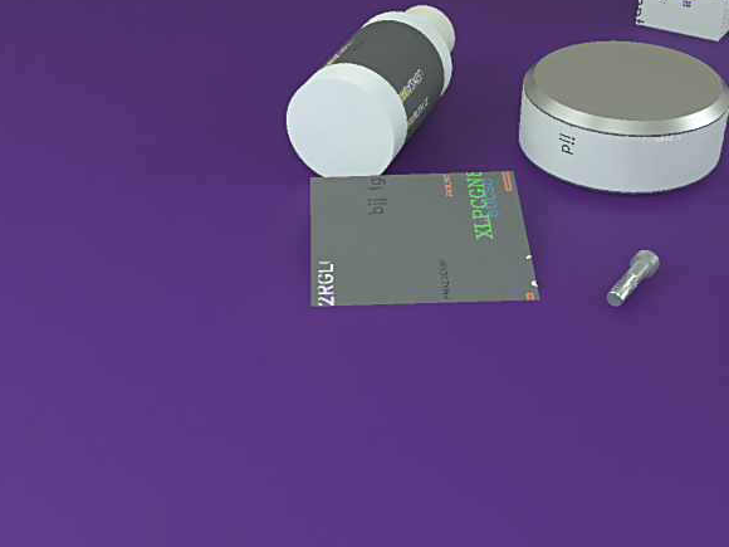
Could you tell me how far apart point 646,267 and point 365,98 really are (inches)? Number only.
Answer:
5
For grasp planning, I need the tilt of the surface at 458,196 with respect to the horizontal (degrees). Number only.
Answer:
11
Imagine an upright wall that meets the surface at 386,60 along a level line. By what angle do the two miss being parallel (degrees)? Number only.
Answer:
65
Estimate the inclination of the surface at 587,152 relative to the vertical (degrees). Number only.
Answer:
0
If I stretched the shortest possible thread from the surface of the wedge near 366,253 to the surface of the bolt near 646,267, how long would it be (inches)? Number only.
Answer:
1
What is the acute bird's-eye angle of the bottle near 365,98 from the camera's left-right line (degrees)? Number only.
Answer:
68
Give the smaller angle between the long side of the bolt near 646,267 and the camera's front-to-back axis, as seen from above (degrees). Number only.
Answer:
36
